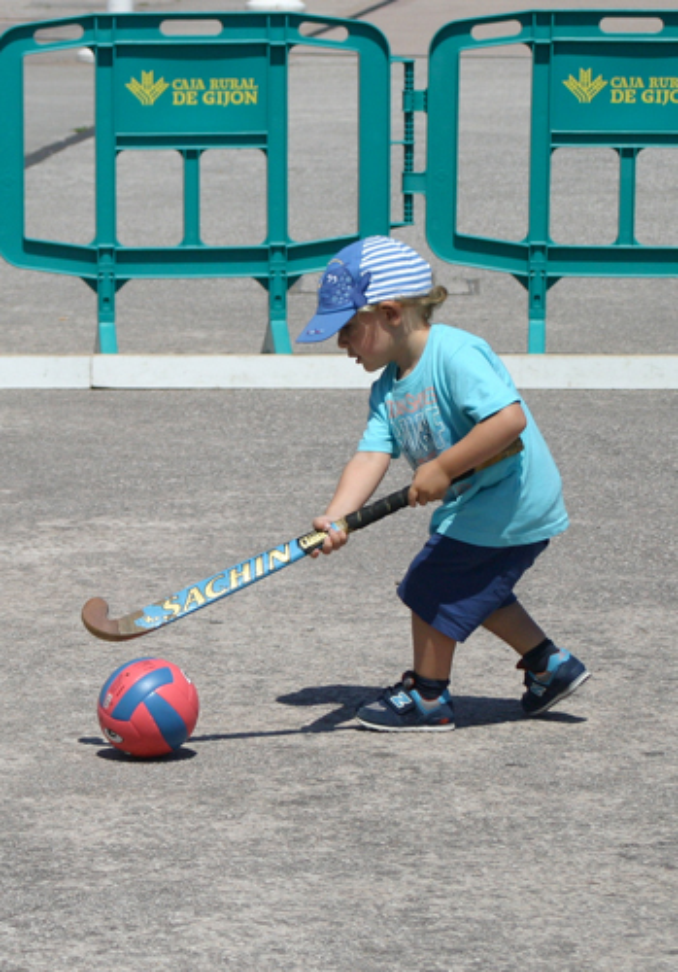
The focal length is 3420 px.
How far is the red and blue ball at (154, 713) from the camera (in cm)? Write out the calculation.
Opposite edges: (96, 707), (199, 706)
Real size: about 23.3 cm
Size in pixels = sqrt((199 - 96)^2 + (707 - 706)^2) = 103 px
Depth = focal length * real size / size in pixels = 3420 * 23.3 / 103 = 773.7 cm
